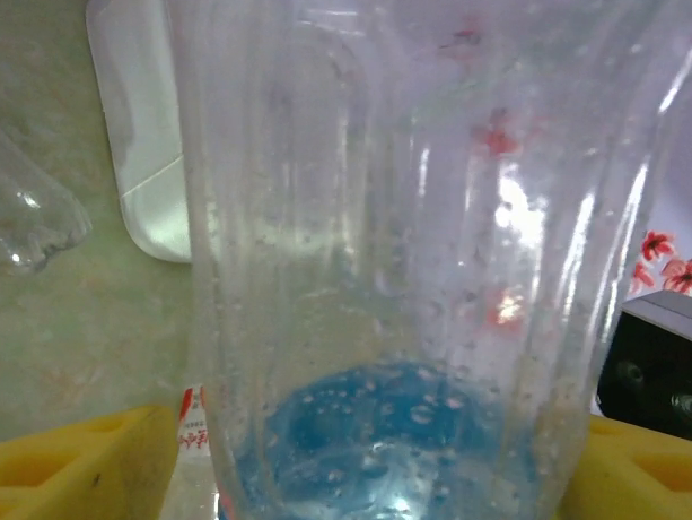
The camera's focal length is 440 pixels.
1. Is the point at [77, 268] in excess of 10 centimetres from the lens? Return JSON.
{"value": true}
2. Looking at this photo, what's the depth of the point at [9, 249]? In centimetres, please. Return JSON.
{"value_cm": 26.9}
3. I'm checking: the point at [178, 210] further than 10 centimetres from the camera? Return JSON.
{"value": true}
4. Can you measure the point at [77, 268] to the point at [104, 176]? In centimetres, please. Return JSON.
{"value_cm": 7.9}
5. Say the depth of the point at [114, 257]. In centimetres, please. Return JSON.
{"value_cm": 32.4}
6. Work out how far the point at [138, 86] is from the camera's viewpoint. In centimetres, please. Return JSON.
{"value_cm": 32.5}
7. i need the depth for the point at [110, 199]
In centimetres, please. Return JSON.
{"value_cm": 33.6}
8. What's the range from the camera to the point at [104, 176]? In centimetres, please. Return JSON.
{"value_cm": 33.8}
